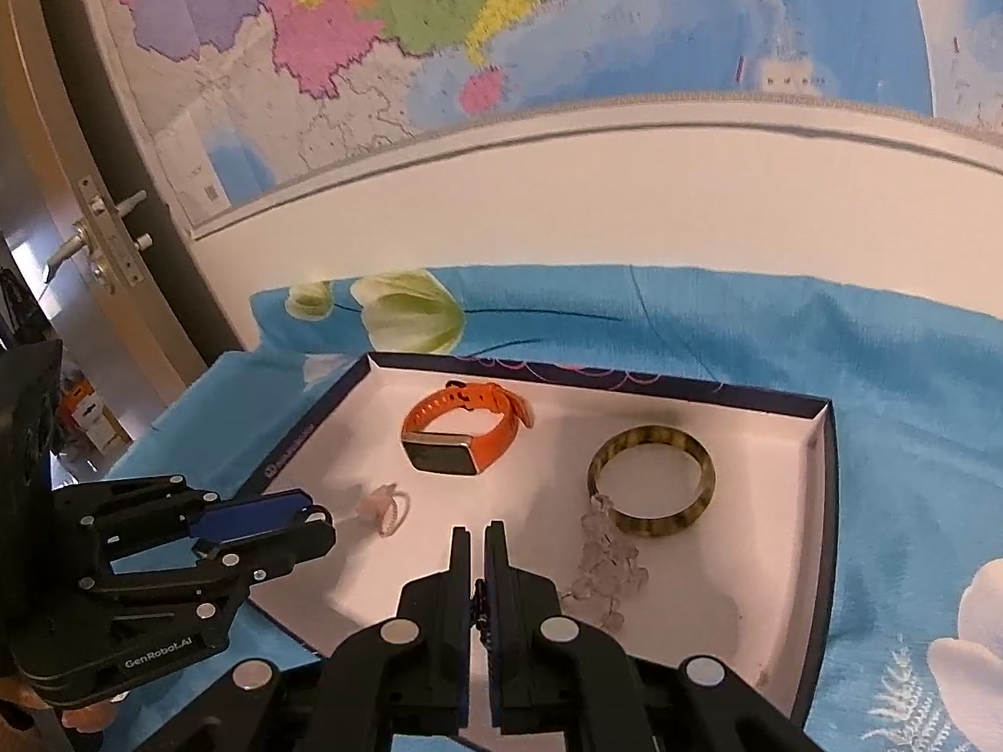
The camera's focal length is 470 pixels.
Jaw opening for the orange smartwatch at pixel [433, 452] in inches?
2.7in.
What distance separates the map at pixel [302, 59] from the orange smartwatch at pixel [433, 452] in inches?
13.2in.
